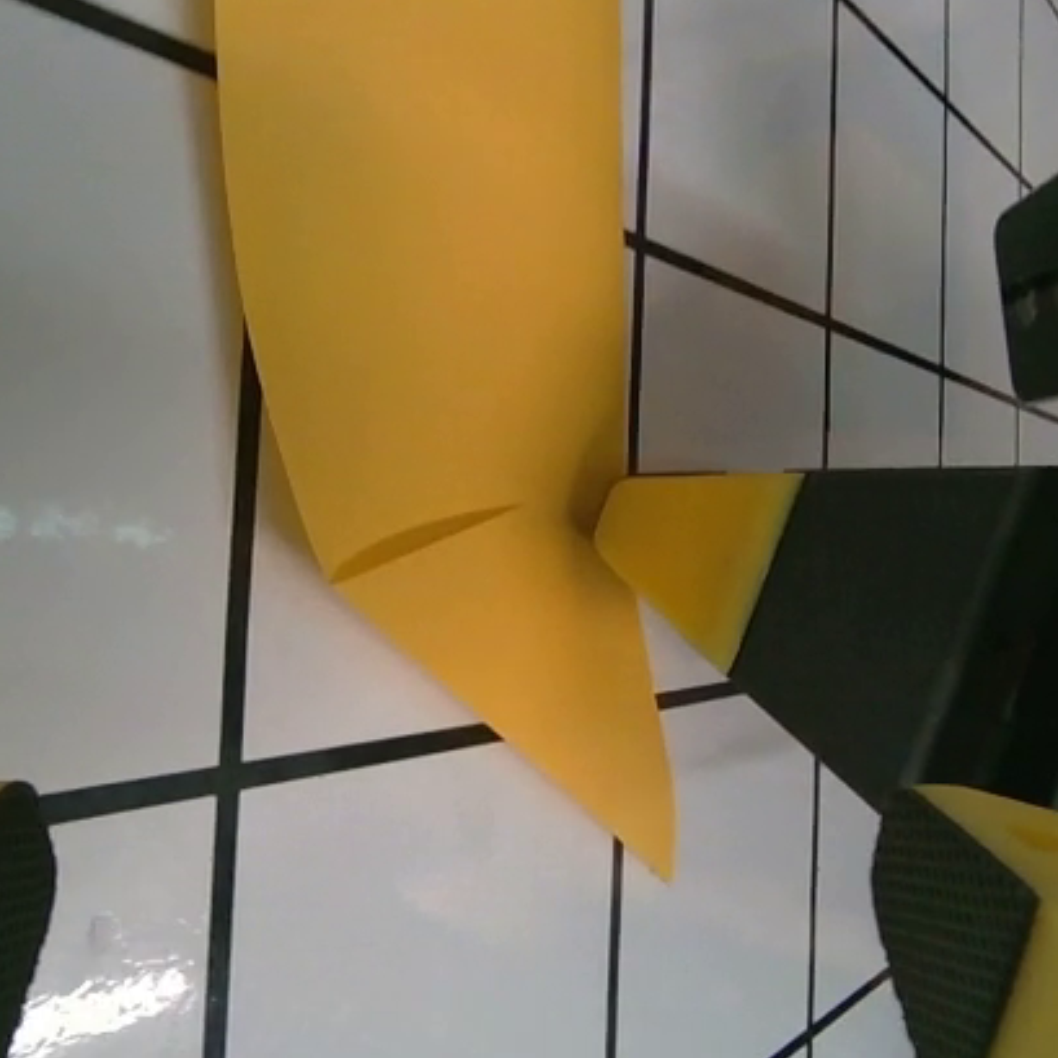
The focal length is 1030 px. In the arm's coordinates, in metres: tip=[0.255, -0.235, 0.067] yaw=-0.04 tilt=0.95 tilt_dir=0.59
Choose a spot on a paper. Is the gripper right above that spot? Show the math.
Paper: at (420, 53)
Going straight down, the gripper lands at: (122, 734)
Offset right in the picture ≈ 0.051 m
Offset up in the picture ≈ 0.105 m
Picture right, in the arm's axes = (cos(yaw), sin(yaw)) = (cos(-0.04), sin(-0.04)) = (0.999, -0.040)
Picture up, in the arm's axes = (-sin(yaw), cos(yaw)) = (0.040, 0.999)
Move = offset right × picture right + offset up × picture up = 0.051 × (0.999, -0.040) + 0.105 × (0.040, 0.999) = (0.055, 0.103) m
New position = tip + move = (0.255, -0.235) + (0.055, 0.103) = (0.310, -0.132) m
Distance to move = √(0.055² + 0.103²) = 0.117 m
Lined up (within 0.02 m)? 0.117 ≥ 0.02, so no
